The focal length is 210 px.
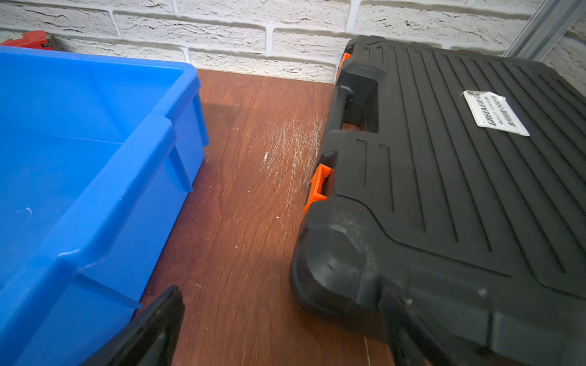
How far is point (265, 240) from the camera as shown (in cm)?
19.2

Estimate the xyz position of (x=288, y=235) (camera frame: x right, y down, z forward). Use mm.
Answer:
(7, 51, 196)

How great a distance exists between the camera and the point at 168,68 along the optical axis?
17.7 centimetres

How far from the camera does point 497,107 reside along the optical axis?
8.04 inches

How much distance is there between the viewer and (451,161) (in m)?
0.15

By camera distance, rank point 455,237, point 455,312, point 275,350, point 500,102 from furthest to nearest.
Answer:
point 500,102
point 275,350
point 455,237
point 455,312

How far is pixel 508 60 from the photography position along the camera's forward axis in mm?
273

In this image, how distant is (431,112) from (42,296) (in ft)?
0.92

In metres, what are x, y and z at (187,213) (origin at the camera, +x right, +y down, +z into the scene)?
(-0.094, 0.033, 0.206)

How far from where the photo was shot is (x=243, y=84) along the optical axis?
1.175ft

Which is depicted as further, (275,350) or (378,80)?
(378,80)

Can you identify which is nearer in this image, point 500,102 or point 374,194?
point 374,194

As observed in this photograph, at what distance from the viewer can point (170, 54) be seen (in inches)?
16.36

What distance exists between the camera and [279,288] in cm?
16.7

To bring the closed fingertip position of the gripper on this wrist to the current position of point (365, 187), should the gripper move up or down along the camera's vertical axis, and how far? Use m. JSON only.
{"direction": "up", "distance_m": 0.045}

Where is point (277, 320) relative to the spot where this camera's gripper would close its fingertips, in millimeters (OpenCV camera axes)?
(-2, 49, 59)

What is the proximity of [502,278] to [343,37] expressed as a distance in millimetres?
372

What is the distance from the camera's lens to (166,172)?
0.517ft

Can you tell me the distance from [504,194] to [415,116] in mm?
87

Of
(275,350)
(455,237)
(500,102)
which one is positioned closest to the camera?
(455,237)

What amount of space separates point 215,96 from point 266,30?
0.490 ft

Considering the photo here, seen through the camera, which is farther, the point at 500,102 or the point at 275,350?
the point at 500,102

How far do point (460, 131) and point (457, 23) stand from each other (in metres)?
0.26

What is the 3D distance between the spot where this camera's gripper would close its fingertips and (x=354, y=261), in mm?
41

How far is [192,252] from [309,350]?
11.7 cm

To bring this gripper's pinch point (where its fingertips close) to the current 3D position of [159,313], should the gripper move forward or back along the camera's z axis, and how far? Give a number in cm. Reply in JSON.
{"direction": "back", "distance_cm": 1.7}

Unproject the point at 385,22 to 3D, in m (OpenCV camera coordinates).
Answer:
(0.169, -0.235, 0.330)
